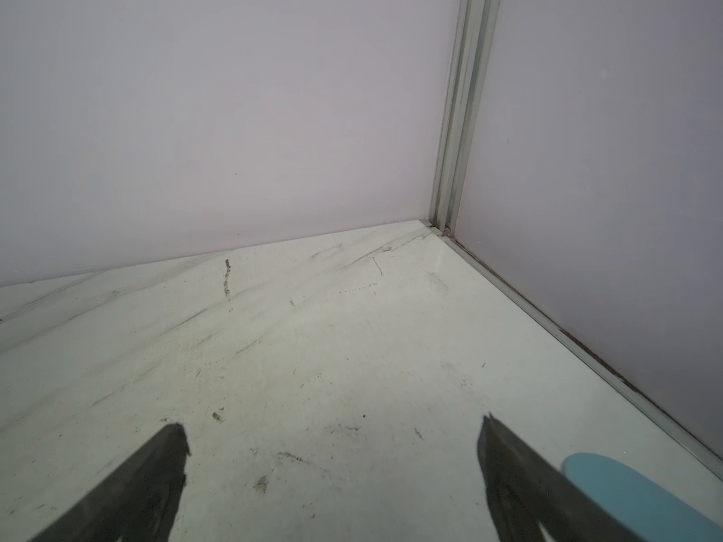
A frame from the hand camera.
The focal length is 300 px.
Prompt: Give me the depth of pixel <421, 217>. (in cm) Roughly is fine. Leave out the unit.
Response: 51

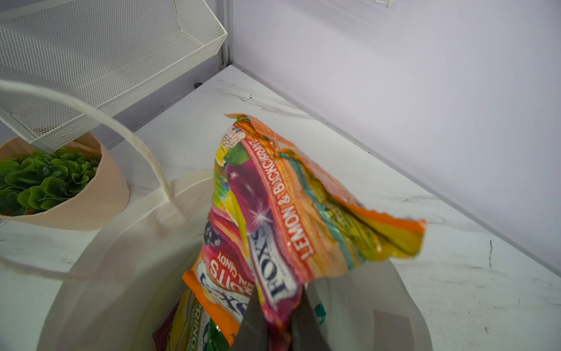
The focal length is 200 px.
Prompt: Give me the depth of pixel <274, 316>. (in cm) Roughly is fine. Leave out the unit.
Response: 6

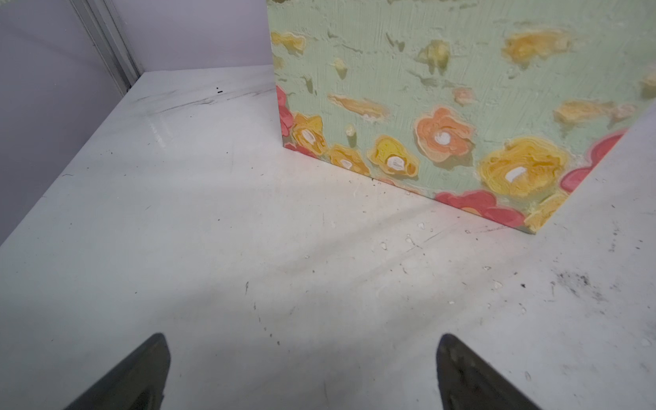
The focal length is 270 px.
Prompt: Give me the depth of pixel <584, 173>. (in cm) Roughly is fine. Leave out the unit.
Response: 16

